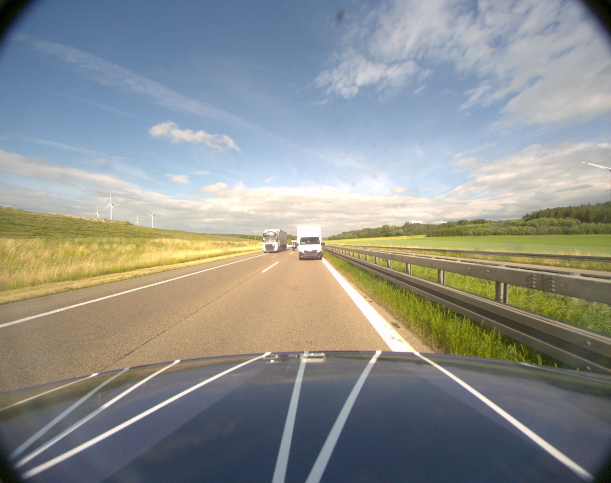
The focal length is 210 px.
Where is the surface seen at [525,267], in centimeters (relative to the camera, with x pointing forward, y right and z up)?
(1358, 1386, -149)

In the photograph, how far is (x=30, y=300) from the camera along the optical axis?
7270 mm

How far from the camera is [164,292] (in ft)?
25.8

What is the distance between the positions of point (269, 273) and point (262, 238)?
24.3m

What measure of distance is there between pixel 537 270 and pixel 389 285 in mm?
12954

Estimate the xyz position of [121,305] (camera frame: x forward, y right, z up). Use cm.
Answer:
(631, -545, -180)

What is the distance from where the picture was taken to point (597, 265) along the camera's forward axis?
478 inches

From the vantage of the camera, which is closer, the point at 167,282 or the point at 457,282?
the point at 457,282

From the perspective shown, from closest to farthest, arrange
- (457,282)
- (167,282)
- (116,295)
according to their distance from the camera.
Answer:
(457,282) → (116,295) → (167,282)

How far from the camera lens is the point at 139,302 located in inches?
258

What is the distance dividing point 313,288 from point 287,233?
43.4 metres

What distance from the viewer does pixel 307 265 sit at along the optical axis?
15021 millimetres

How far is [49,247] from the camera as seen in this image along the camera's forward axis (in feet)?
71.7

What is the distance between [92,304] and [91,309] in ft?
2.93

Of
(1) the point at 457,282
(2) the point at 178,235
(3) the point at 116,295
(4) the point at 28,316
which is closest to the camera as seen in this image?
(1) the point at 457,282

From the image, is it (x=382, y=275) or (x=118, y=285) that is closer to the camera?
(x=382, y=275)

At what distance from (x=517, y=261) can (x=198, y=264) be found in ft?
83.9

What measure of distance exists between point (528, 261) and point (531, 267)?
3.09 metres

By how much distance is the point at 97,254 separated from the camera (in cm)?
2173

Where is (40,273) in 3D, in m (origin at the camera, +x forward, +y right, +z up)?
(12.43, -15.43, -1.72)

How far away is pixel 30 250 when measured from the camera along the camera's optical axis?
18255mm

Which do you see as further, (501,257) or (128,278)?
(501,257)

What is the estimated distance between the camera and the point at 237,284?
29.2 ft
